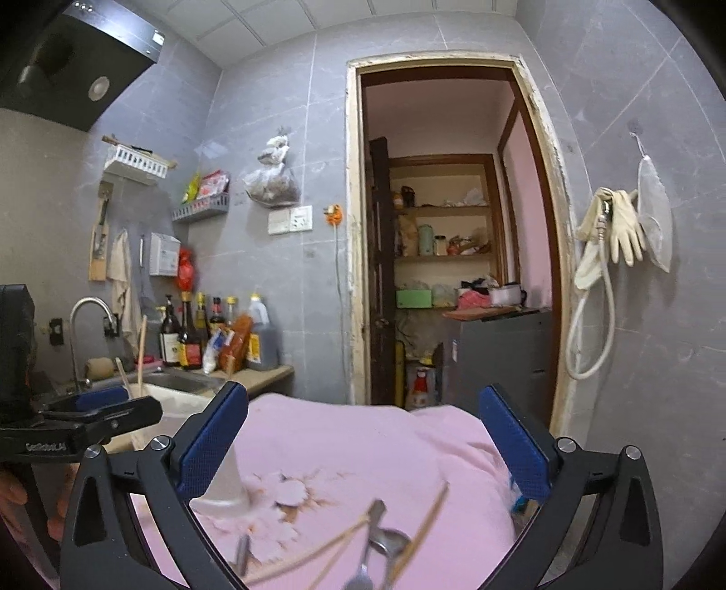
Do you think pixel (275, 83) or pixel (438, 305) is closer to the camera? pixel (275, 83)
Would you say pixel (534, 336) is behind pixel (496, 156), depth-wise, from the camera's view? Return a boolean. false
Which of pixel (574, 412) and pixel (515, 130) is at the front, depth-wise? pixel (574, 412)
Distance of pixel (217, 303) relative to pixel (534, 336) in mm? 1335 mm
Estimate how far from the lens pixel (217, 303) is. (in mm) 950 mm
